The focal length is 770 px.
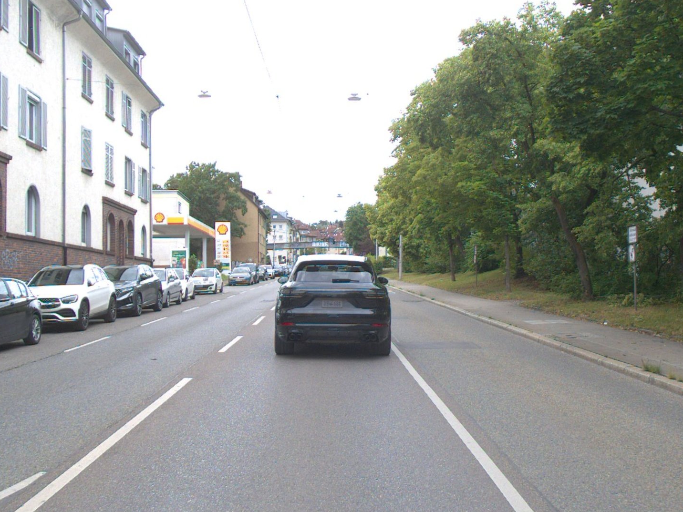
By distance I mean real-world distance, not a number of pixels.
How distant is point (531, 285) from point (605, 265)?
1105 cm

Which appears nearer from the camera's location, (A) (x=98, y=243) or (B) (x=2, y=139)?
(B) (x=2, y=139)

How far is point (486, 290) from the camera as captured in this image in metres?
34.9

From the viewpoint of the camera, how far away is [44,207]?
28.4 meters

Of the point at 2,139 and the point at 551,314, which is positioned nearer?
the point at 551,314

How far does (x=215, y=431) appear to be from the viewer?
7.10m

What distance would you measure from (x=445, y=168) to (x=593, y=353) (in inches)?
924

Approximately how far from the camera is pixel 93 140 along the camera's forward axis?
33.7 m

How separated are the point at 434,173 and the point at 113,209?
15.5 m

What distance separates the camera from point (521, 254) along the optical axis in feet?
128

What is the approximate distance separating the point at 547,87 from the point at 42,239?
2021cm

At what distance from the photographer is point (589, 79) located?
1319 cm

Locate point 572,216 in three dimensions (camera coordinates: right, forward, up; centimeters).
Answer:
(730, 2427, 119)

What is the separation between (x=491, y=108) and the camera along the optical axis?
2354 cm

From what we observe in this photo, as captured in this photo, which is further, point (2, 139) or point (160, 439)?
point (2, 139)

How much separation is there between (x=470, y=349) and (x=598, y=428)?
691 centimetres

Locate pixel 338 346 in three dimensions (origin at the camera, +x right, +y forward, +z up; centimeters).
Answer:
(-5, 1252, -141)

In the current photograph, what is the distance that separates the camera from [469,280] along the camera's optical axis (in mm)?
44827

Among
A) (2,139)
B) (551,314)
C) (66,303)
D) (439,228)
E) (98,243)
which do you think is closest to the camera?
(66,303)

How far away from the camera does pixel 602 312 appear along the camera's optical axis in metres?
19.3

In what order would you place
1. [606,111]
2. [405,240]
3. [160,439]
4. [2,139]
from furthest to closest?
1. [405,240]
2. [2,139]
3. [606,111]
4. [160,439]

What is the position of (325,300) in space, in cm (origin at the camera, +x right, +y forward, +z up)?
(-25, 1207, -67)

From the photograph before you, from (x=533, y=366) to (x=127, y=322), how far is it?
13.6 m
